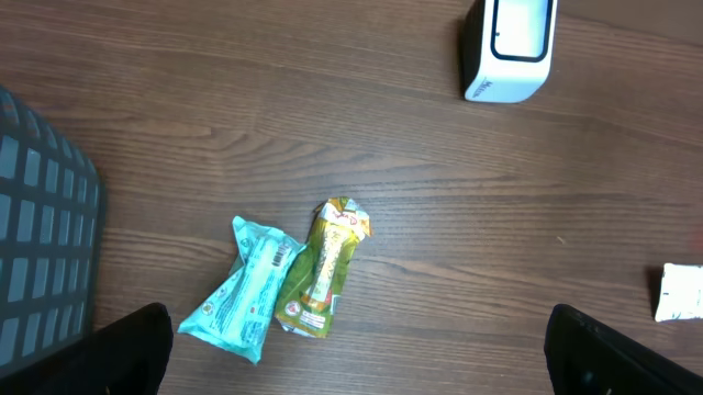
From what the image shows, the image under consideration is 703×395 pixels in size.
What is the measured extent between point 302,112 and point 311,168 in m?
0.069

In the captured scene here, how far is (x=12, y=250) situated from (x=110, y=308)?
0.159 metres

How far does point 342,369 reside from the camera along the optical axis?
0.377m

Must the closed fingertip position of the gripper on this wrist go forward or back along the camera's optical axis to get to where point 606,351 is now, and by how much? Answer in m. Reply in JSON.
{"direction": "back", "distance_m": 0.025}

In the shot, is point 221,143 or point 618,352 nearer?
point 618,352

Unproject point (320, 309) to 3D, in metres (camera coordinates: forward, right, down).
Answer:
(0.348, -0.032, 0.108)

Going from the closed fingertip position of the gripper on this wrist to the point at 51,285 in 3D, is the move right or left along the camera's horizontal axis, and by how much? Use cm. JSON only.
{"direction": "left", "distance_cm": 22.3}

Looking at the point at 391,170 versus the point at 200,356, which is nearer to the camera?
the point at 200,356

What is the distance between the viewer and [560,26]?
50.8 centimetres

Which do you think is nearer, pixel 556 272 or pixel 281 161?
pixel 281 161

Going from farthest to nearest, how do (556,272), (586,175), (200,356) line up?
1. (586,175)
2. (556,272)
3. (200,356)

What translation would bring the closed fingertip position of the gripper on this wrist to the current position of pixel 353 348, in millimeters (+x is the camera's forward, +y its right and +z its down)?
(287, 1, 127)

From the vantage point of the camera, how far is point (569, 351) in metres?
0.080

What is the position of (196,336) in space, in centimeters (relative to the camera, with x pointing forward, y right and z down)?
(33.1, -14.7, 12.9)

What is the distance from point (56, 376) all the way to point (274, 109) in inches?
15.06

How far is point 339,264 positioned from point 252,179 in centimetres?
13.8

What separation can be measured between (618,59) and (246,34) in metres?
0.524

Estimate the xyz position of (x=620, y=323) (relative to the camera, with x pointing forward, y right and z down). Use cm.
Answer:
(44.0, 33.3, 15.5)

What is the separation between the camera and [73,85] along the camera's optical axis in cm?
38.3

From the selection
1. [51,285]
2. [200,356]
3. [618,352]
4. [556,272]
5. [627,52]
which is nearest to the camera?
[618,352]

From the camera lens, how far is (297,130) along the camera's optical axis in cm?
41.6

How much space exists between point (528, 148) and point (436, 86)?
5.74 inches

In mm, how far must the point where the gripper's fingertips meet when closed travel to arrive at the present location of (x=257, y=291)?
272

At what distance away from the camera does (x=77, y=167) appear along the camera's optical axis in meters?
0.294

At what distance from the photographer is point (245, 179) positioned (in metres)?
0.396

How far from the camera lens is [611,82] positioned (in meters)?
0.505

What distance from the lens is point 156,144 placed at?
15.22 inches
